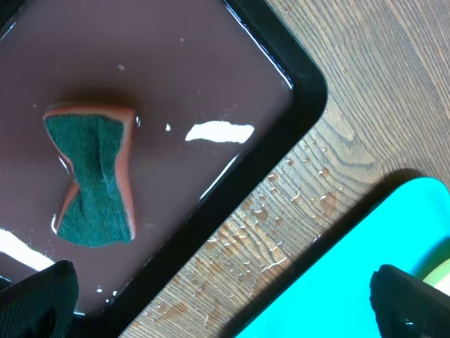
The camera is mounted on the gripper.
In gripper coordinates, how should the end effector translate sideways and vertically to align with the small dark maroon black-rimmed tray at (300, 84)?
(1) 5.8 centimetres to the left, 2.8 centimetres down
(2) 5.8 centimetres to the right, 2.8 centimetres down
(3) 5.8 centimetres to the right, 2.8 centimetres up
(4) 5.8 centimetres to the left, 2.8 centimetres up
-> (3)
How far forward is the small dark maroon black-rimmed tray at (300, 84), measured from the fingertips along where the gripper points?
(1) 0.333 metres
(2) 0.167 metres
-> (2)
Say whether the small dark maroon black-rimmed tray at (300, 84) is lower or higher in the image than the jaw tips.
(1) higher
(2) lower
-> (1)
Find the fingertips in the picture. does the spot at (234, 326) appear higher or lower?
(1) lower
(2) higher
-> (1)
